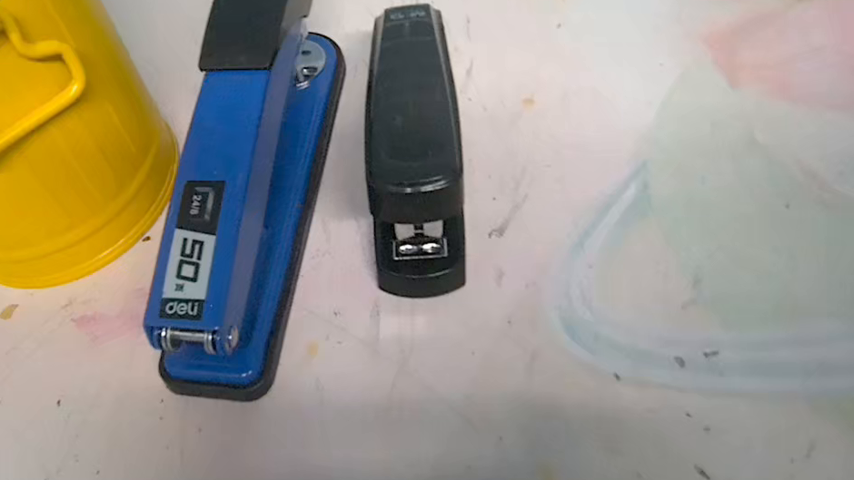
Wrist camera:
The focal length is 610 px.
[request] which way does the blue stapler seen at (x=245, y=200) need to move to get to the black stapler seen at (x=413, y=146)? left or right?
[reply] Right.
[request] Does the black stapler seen at (x=413, y=146) span more than 7 cm in width? (Y/N)
[reply] N.
